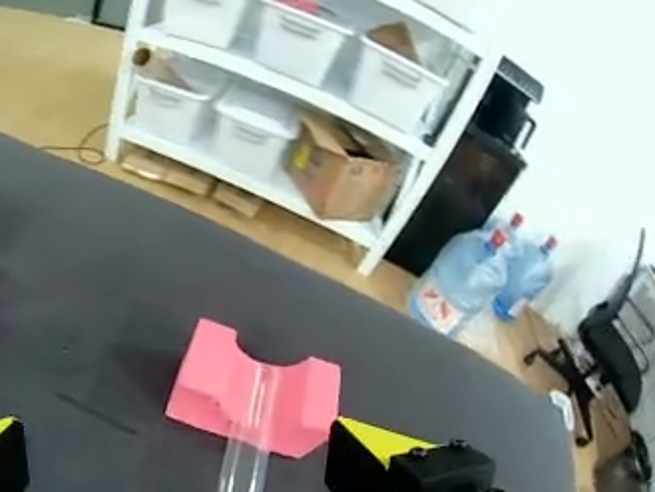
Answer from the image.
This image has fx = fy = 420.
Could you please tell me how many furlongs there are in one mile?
There are 8 furlongs in one mile.

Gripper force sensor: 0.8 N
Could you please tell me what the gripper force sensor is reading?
0.8 N

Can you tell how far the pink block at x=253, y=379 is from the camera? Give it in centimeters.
19.9

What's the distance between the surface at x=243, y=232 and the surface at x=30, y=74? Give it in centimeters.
163.4

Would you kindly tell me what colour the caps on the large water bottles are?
The caps on the large water bottles are red.

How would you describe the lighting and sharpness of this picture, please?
Brightly lit, but somewhat blurry.

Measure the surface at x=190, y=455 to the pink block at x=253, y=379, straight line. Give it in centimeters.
5.1

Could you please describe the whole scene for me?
A notched pink block with a clear tube resting in it sits on a dark grey table, with parts of a black and yellow gripper at the bottom edge. Behind the table there is a white shelving unit holding plastic bins and a cardboard box. Large water bottles and a black office chair are off to the right.

